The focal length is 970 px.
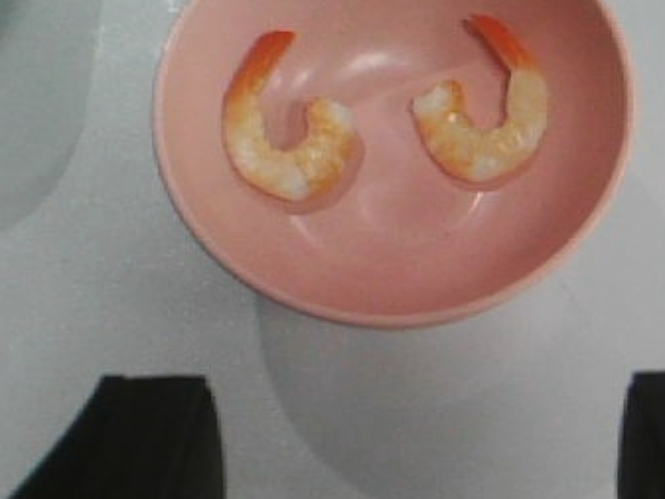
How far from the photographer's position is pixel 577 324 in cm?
30.4

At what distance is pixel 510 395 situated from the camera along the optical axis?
0.979 ft

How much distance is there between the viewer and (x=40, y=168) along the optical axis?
13.39 inches

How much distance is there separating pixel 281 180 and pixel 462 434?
9.7 centimetres

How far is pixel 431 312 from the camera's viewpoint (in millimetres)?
247

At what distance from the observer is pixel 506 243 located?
0.30 m

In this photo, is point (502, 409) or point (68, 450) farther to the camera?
point (502, 409)

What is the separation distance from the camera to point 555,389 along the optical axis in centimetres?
29.8

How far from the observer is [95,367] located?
1.031 ft

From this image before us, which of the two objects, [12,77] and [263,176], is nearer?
[263,176]

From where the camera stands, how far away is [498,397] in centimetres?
29.9

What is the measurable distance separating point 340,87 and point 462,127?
0.04 meters

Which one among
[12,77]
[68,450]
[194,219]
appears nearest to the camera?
[68,450]

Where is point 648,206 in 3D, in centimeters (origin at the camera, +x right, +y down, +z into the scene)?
(10.4, -1.4, 31.4)

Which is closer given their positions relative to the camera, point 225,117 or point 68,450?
point 68,450

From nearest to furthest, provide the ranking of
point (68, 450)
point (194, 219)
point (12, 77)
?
point (68, 450) → point (194, 219) → point (12, 77)

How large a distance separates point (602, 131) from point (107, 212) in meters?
0.17

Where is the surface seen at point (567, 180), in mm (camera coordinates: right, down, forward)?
(71, -21, 288)

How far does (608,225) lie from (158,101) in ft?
0.49

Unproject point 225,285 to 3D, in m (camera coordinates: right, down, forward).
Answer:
(-0.034, 0.011, 0.321)

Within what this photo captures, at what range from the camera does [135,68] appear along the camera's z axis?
35.1cm

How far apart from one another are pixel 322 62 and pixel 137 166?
0.241 feet

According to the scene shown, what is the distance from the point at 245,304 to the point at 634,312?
124 millimetres
